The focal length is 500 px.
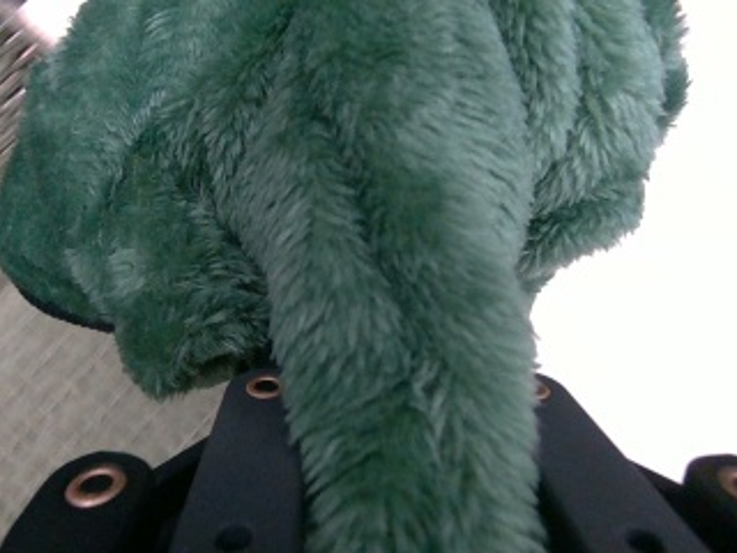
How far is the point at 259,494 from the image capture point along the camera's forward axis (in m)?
0.059

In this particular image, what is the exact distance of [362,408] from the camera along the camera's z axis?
66mm

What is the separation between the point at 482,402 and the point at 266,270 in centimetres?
3.7

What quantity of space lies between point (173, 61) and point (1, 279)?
0.994ft

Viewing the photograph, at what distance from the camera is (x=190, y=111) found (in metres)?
0.083

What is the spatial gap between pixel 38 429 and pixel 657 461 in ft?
1.182

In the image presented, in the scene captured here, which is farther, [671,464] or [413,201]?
[671,464]

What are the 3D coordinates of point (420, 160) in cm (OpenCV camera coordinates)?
(0.7, -1.6, 7.1)

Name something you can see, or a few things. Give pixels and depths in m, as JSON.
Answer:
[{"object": "plush toy", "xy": [388, 231], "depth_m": 0.070}]

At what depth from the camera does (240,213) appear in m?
0.081

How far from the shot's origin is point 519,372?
6.8cm

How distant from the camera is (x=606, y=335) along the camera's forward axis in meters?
0.309

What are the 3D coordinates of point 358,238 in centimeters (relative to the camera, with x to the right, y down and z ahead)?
(-0.2, -0.5, 7.1)

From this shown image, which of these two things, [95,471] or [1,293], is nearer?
[95,471]

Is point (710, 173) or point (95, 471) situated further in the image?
point (710, 173)

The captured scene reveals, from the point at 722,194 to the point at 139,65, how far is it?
35.8 cm

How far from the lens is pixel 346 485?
2.46 inches

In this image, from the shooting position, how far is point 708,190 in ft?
1.090
